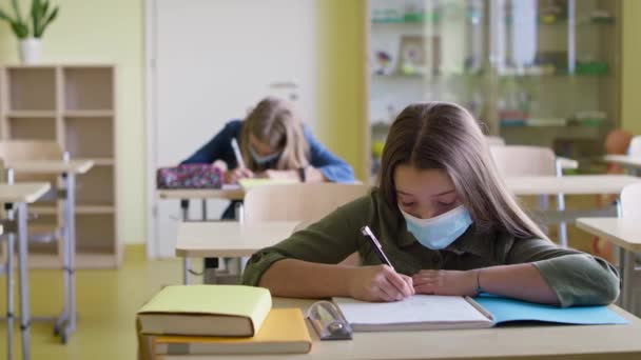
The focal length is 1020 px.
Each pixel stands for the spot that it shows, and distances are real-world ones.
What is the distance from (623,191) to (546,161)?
1.57m

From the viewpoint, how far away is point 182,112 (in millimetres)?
6844

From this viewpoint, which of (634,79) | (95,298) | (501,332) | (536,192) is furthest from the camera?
(634,79)

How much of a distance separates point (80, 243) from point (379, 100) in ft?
7.42

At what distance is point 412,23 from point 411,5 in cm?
13

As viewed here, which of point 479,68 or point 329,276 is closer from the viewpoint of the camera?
point 329,276

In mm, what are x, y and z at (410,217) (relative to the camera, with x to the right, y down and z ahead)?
(164, 68, 1850)

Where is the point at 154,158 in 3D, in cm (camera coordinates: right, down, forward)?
(-112, -15, 684)

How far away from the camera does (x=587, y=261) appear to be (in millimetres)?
1703

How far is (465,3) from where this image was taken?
712 cm

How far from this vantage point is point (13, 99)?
22.3 ft

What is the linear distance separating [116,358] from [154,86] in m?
3.01

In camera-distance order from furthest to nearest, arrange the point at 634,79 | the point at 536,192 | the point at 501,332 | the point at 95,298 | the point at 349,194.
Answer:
the point at 634,79
the point at 95,298
the point at 536,192
the point at 349,194
the point at 501,332

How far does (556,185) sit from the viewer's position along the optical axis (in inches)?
158

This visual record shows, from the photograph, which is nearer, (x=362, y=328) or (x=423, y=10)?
(x=362, y=328)

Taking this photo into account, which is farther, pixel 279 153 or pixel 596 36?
pixel 596 36

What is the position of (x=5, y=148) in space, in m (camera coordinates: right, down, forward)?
(-1.62, -0.16, 5.24)

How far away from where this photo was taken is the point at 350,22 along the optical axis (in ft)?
22.9

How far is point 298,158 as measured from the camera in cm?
455

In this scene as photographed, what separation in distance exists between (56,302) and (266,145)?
1.67 metres

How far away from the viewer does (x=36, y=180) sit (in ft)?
17.1

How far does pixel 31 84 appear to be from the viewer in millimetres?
6770

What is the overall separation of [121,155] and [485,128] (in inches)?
195
